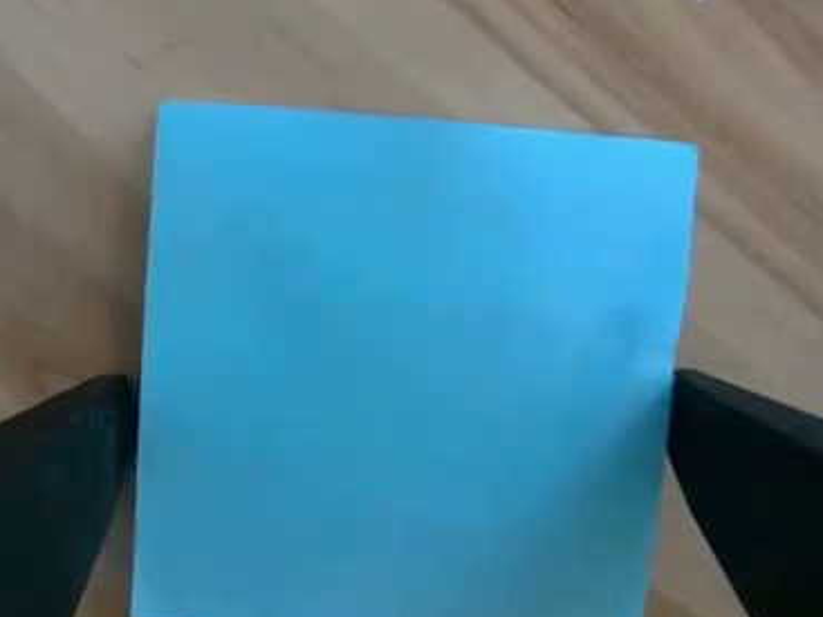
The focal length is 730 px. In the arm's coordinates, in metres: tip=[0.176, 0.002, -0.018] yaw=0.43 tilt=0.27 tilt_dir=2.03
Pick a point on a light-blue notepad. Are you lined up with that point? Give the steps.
Light-blue notepad: pixel (418, 272)
Going straight down, the gripper lands at: (403, 402)
Gap right in the picture ≈ 0.002 m
Gap up in the picture ≈ 0.020 m
Picture right, in the arm's axes = (cos(yaw), sin(yaw)) = (cos(0.43), sin(0.43)) = (0.909, 0.417)
Picture up, in the arm's axes = (-sin(yaw), cos(yaw)) = (-0.417, 0.909)
Move = gap right × picture right + gap up × picture up = 0.002 × (0.909, 0.417) + 0.020 × (-0.417, 0.909) = (-0.007, 0.019) m
Target = tip + move = (0.176, 0.002) + (-0.007, 0.019) = (0.169, 0.021) m
Length of the move = √((-0.007)² + 0.019²) = 0.02025 m
Lined up (within 0.02 m)? 0.02025 ≥ 0.02, so no
